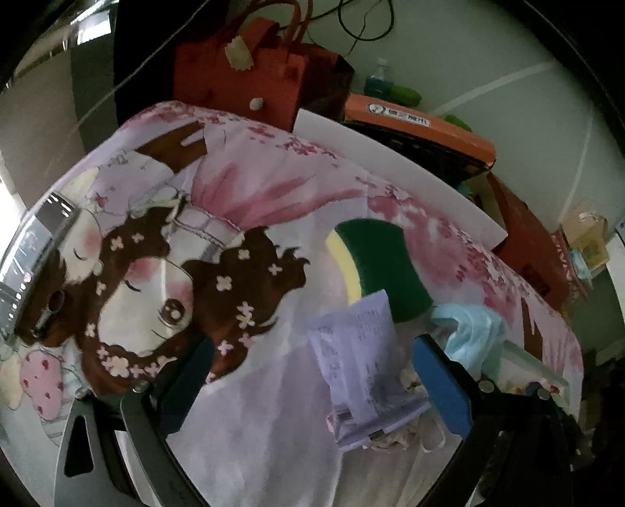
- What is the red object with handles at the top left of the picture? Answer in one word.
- Handbag
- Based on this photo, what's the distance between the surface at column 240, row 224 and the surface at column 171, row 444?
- 7.4 in
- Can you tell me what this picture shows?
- A gripper reaches over a table with a pink cloth printed with cartoon girls, holding a sponge, a pale purple packet and other small items, with a red handbag and boxes behind.
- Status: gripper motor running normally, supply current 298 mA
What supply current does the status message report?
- The reported supply current is 298 mA.
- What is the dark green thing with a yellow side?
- A kitchen sponge
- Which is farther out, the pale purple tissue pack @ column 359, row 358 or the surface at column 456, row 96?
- The surface at column 456, row 96
